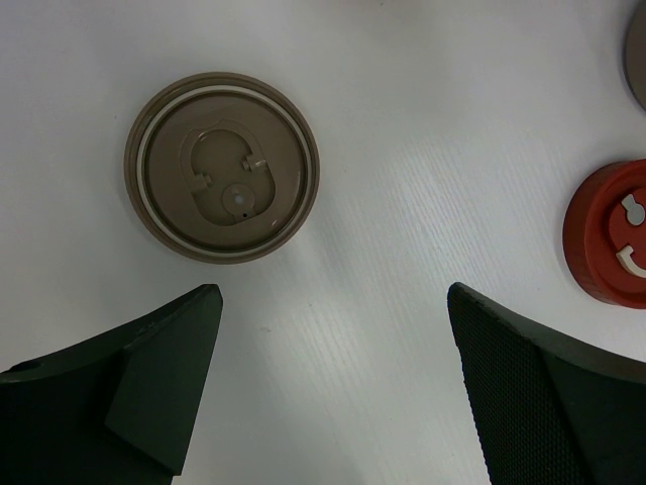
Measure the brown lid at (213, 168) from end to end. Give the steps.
True size ≈ 11.8 cm
Edges: (125, 168), (318, 168)
Apparent size = 318 − 125 = 193 px
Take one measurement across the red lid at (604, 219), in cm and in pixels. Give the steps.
True size ≈ 10.1 cm
Edges: (604, 167), (604, 300)
Apparent size = 300 − 167 = 133 px
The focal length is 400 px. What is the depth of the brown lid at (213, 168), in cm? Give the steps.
Distance from the camera = focal length × true size / apparent size = 400 × 11.8 / 193 = 24.5 cm
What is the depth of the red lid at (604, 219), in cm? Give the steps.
Distance from the camera = focal length × true size / apparent size = 400 × 10.1 / 133 = 30.4 cm
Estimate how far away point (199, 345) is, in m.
0.128
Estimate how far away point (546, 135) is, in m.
0.294
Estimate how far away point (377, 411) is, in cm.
28.3
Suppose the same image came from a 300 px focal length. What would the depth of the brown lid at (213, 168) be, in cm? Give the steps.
Distance from the camera = focal length × true size / apparent size = 300 × 11.8 / 193 = 18.3 cm
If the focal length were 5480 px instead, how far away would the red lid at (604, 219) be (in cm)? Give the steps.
Distance from the camera = focal length × true size / apparent size = 5480 × 10.1 / 133 = 416.2 cm
